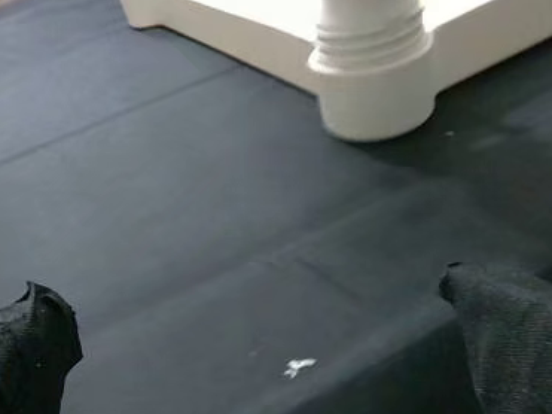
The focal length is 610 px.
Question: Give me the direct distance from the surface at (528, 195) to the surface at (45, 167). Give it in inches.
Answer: Somewhere around 10.0 in.

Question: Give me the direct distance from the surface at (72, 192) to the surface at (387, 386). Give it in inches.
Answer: Somewhere around 8.0 in.

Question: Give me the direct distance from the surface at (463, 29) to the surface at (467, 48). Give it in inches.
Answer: Somewhere around 0.5 in.

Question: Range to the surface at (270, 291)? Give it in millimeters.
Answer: Around 207 mm.

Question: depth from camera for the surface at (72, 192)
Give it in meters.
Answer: I'd say 0.306 m.

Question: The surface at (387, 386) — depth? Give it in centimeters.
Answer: The surface at (387, 386) sits about 16.8 cm away.

